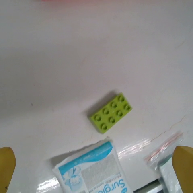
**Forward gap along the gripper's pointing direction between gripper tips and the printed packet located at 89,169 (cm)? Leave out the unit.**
9.4

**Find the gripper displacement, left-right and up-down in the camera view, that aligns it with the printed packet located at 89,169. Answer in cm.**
left: 0.4 and down: 12.6

